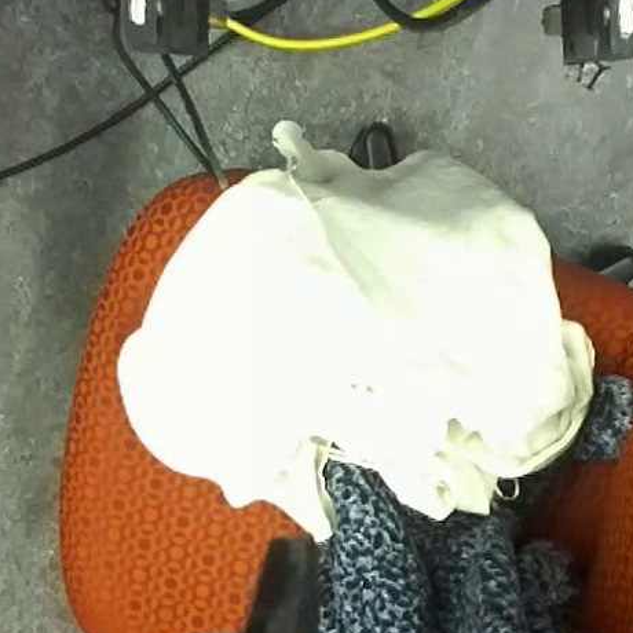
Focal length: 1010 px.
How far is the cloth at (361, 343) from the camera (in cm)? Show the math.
True size ≈ 34.3 cm
Opposite edges: (186, 238), (553, 458)
Size in the image = √((553 − 186)² + (458 − 238)²) = 428 px
Depth = focal length × true size ÷ size in the image = 1010 × 34.3 ÷ 428 = 80.9 cm
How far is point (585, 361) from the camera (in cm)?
80.6
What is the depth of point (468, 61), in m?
1.245
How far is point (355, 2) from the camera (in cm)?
121.6
